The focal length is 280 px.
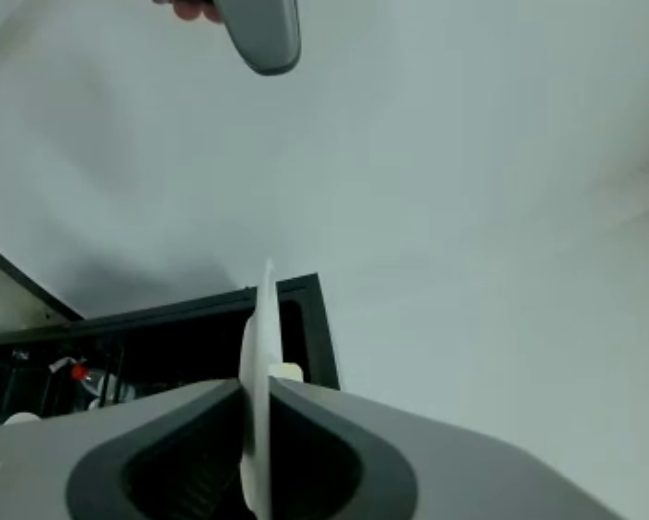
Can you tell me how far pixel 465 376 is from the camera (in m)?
0.653

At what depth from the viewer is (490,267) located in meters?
0.805

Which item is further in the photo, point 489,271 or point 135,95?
point 489,271

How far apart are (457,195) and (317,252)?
40.2 cm

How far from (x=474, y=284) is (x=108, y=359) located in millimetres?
955

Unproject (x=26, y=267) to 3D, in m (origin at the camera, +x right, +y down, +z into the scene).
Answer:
(-0.962, 0.037, 0.593)

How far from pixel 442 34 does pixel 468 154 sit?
28.2cm

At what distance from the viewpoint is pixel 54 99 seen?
0.318 metres

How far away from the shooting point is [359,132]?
53.8cm

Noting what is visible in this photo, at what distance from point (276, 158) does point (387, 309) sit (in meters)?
0.497

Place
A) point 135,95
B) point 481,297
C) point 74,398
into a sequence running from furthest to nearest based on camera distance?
point 481,297 > point 74,398 > point 135,95

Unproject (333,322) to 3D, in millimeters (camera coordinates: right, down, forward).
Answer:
(28, 174, 781)

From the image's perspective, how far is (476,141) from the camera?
605mm

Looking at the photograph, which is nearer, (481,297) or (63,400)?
(63,400)

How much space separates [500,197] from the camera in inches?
29.70

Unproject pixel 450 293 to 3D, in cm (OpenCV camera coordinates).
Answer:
(35.2, 9.2, 78.2)

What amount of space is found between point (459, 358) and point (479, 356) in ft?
0.172

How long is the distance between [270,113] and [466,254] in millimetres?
689

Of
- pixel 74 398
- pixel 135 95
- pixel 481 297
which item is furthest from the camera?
pixel 481 297

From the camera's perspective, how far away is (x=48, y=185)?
1.429 feet

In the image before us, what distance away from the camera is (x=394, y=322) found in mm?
757

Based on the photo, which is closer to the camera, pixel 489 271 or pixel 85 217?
pixel 85 217

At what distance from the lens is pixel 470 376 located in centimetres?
65.1
